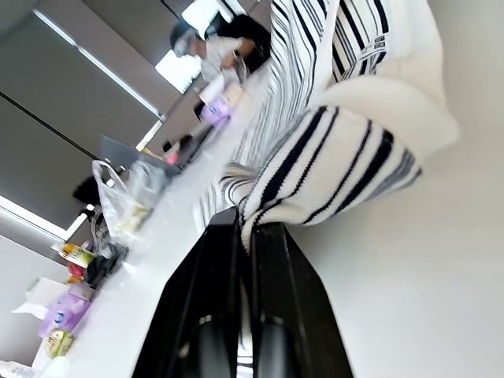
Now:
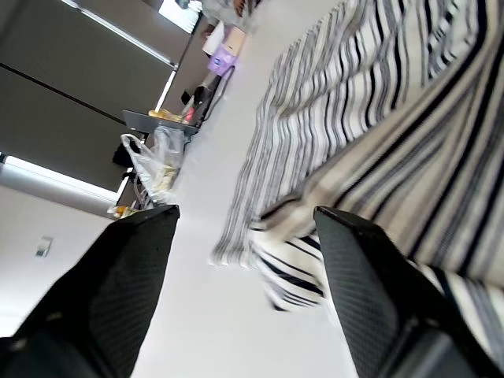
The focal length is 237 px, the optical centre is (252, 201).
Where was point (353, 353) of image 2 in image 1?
on the gripper
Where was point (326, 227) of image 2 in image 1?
on the gripper
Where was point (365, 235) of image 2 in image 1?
on the gripper
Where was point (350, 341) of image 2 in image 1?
on the gripper
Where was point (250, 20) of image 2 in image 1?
[249, 82]
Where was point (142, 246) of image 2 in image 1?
on the gripper
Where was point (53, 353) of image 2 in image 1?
on the gripper
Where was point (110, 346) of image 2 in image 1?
on the gripper
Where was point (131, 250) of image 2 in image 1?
on the gripper
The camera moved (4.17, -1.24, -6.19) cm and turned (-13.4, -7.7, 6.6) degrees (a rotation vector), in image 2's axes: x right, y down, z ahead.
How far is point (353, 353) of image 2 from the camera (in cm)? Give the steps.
Same point in image 1: it moves with the camera, so can't triangulate
Estimated depth ≈ 7.0 cm
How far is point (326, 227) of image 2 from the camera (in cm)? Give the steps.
Same point in image 1: it moves with the camera, so can't triangulate
Estimated depth ≈ 8.9 cm
